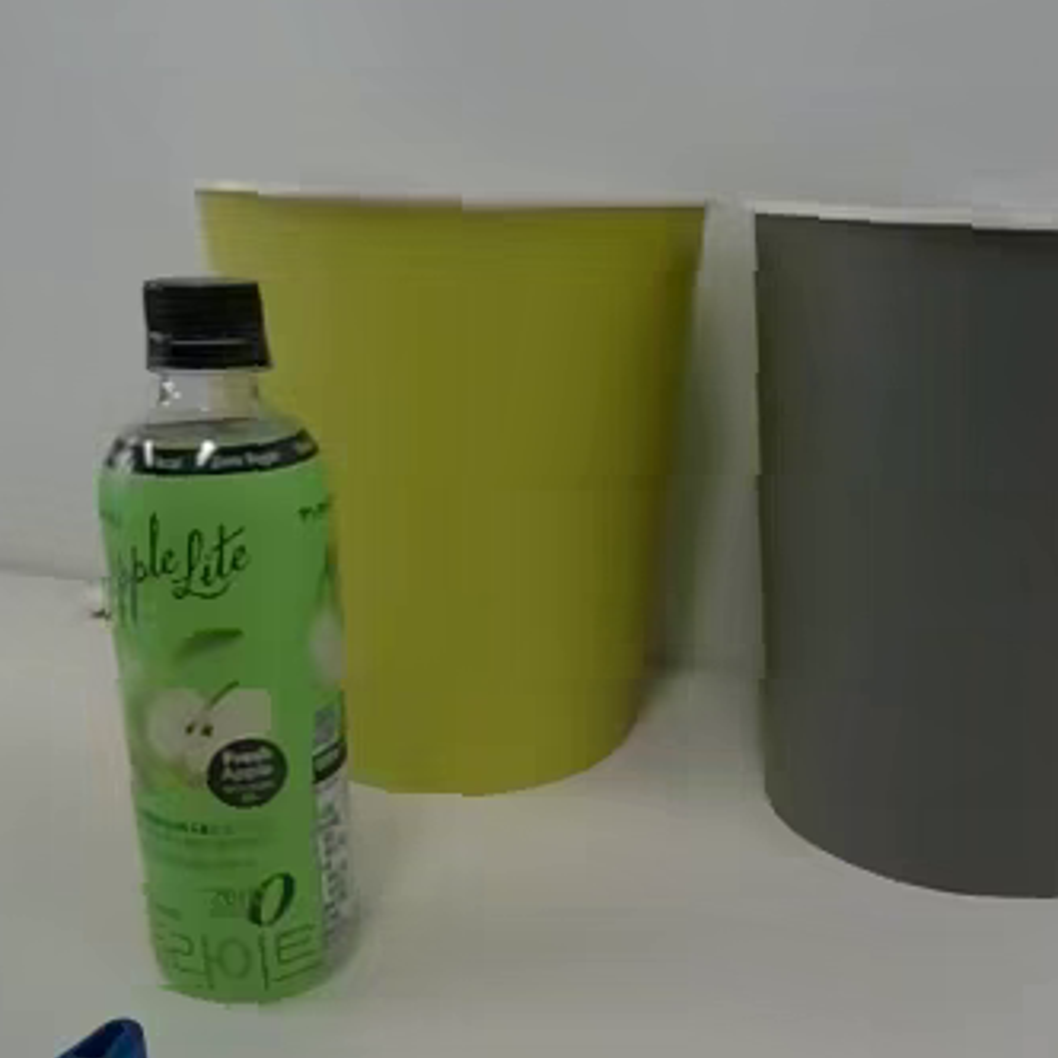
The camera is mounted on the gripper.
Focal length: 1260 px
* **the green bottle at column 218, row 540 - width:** 0.059 m
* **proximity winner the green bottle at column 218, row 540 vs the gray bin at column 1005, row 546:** the green bottle
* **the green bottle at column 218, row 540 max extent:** 0.204 m
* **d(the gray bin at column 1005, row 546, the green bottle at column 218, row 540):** 0.235 m
